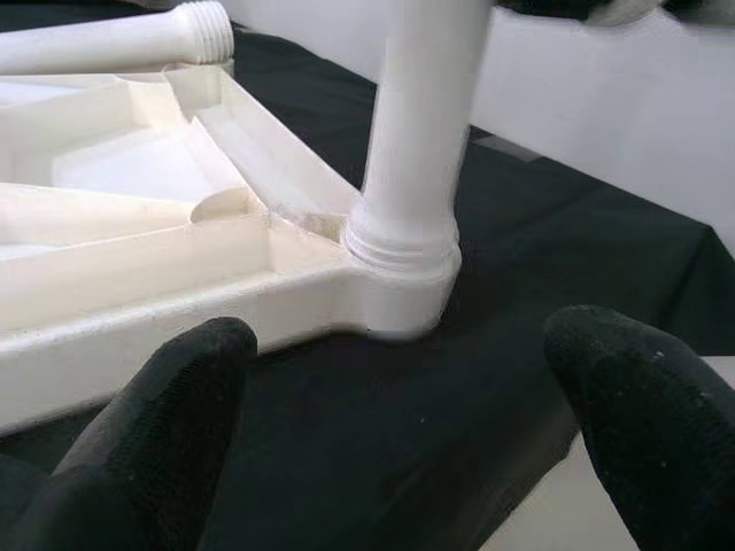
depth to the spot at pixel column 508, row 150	439 millimetres.
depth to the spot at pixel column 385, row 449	170 millimetres.
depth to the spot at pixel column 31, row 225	216 millimetres.
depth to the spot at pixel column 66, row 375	152 millimetres.
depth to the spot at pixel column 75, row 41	343 millimetres.
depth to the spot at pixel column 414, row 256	188 millimetres.
